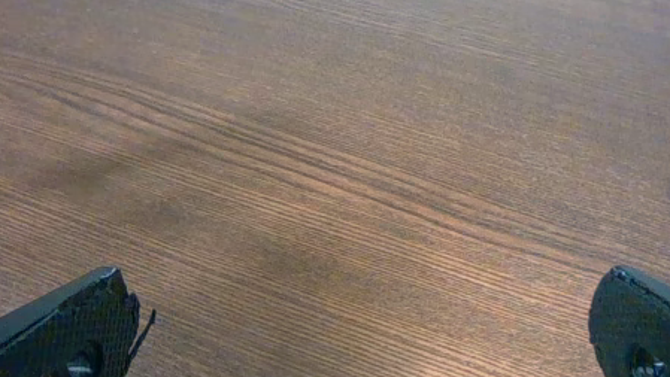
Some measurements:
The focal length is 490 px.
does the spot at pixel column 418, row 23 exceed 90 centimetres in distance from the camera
No.
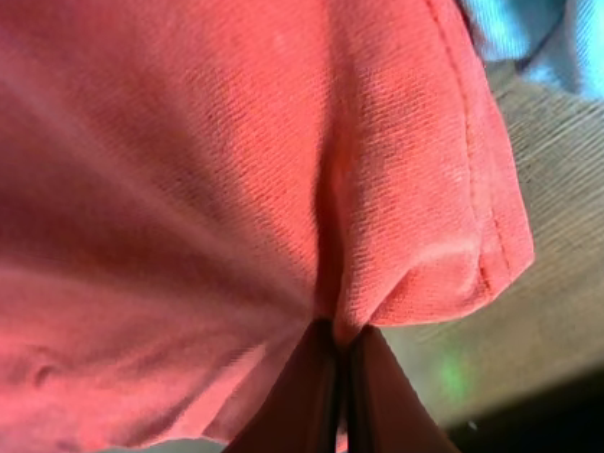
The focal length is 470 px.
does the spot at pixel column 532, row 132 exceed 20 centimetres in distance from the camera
No.
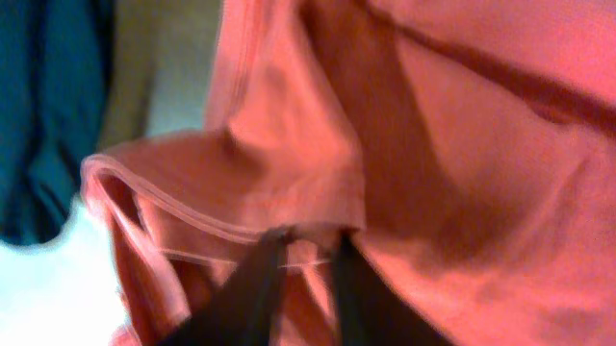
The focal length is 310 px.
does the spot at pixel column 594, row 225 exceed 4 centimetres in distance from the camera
Yes.
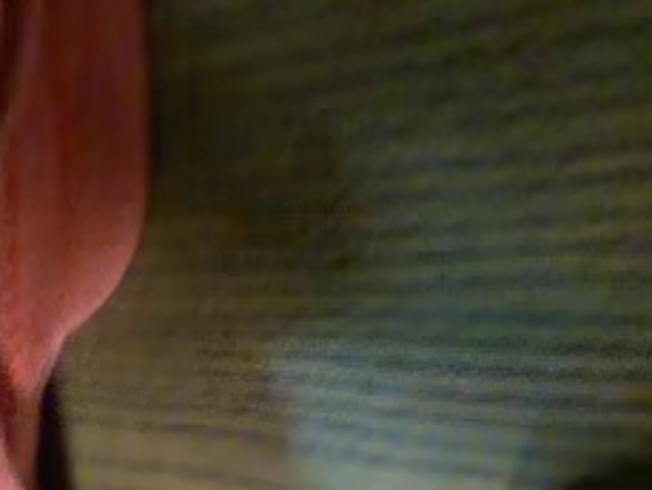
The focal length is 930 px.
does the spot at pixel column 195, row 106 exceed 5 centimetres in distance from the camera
Yes.
